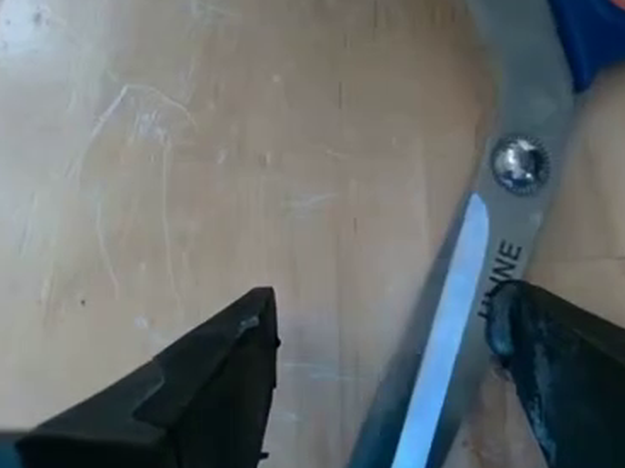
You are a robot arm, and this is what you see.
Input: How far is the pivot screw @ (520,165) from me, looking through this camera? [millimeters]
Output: approximately 99 millimeters
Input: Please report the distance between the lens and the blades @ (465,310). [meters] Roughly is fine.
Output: approximately 0.10 meters
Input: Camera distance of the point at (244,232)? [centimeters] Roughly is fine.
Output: approximately 12 centimeters
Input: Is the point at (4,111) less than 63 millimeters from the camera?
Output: no
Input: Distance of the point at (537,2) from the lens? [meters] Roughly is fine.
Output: approximately 0.10 meters
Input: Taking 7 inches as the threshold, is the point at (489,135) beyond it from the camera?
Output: no
